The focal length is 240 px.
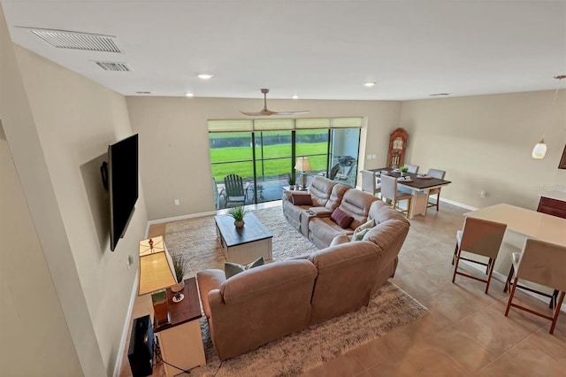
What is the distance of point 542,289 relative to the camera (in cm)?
290

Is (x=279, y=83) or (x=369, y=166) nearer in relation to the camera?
(x=279, y=83)

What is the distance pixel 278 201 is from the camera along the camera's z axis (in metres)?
6.35

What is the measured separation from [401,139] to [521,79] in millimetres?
4169

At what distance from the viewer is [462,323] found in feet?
8.57

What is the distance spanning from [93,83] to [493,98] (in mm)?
7009

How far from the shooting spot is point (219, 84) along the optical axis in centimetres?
303

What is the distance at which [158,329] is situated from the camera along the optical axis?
1.93 meters

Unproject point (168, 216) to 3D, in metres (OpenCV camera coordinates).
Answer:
(-2.52, 0.61, 5.30)

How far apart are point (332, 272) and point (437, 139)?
571 centimetres

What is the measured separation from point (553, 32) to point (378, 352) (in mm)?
2664

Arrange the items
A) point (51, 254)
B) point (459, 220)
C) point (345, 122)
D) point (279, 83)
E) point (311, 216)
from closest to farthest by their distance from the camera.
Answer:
point (51, 254) → point (279, 83) → point (311, 216) → point (459, 220) → point (345, 122)

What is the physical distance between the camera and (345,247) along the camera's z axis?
2375mm

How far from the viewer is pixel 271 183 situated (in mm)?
6488

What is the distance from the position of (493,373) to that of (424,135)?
227 inches

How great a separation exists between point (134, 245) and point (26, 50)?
2795 mm

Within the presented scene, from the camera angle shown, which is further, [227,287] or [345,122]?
[345,122]

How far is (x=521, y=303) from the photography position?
2.87m

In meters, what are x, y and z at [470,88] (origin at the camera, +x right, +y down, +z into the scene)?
(3.08, -1.63, 3.95)

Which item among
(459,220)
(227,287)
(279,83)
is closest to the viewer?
(227,287)

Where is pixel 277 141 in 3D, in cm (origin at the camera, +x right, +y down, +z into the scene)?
(-15, -121, 613)

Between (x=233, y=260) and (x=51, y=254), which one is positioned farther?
(x=233, y=260)

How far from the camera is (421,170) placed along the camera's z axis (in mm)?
6785
